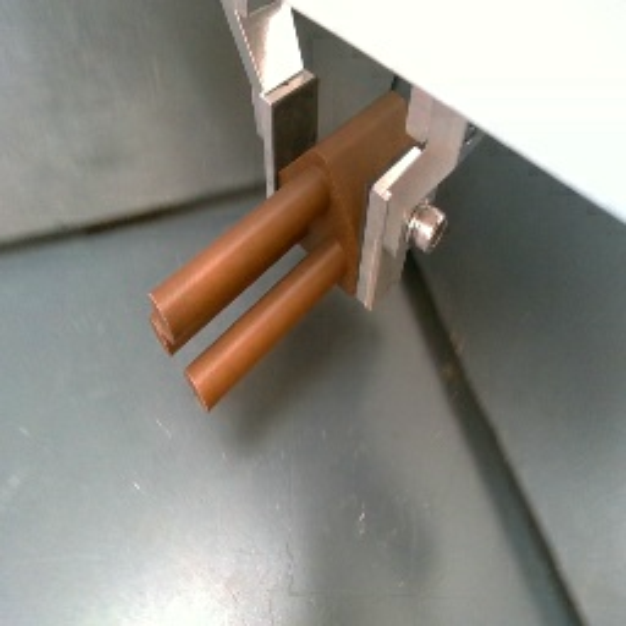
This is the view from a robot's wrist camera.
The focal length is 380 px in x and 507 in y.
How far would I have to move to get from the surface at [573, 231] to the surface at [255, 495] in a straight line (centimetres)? 14 cm
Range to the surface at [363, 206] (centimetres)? 13 cm
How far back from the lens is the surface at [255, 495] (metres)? 0.14 m
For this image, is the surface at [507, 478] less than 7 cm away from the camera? nope
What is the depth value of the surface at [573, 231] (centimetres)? 14 cm
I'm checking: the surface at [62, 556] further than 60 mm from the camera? yep
